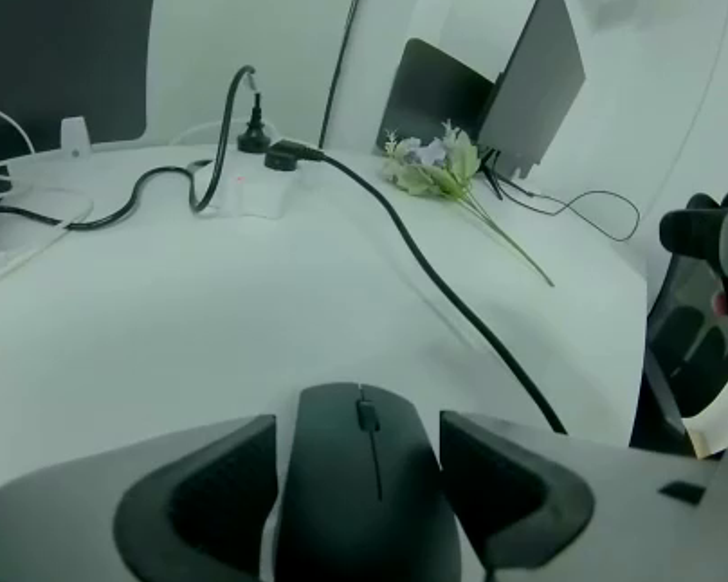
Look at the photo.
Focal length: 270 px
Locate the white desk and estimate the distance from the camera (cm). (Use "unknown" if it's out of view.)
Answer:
<227, 332>, 14.1 centimetres
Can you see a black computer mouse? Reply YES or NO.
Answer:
YES
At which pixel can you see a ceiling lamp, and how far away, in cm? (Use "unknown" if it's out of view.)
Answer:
unknown
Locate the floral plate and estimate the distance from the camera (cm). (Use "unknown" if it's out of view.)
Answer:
unknown
